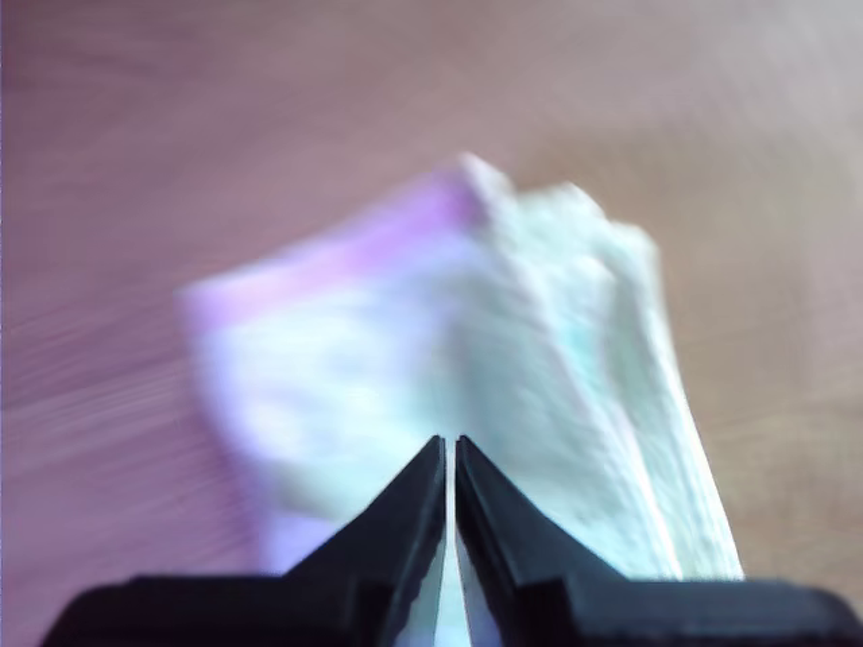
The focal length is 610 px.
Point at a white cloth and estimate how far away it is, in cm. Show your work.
Position in the image: (372, 337)
Edge pixels: (243, 464), (671, 348)
Size in the image = sqrt((671 - 243)^2 + (464 - 348)^2) = 443 px
Actual size ≈ 13.6 cm
Depth = focal length * actual size / size in the image = 610 * 13.6 / 443 = 18.7 cm
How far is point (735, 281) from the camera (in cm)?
17.9
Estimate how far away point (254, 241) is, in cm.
20.4
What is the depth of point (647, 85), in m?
0.190
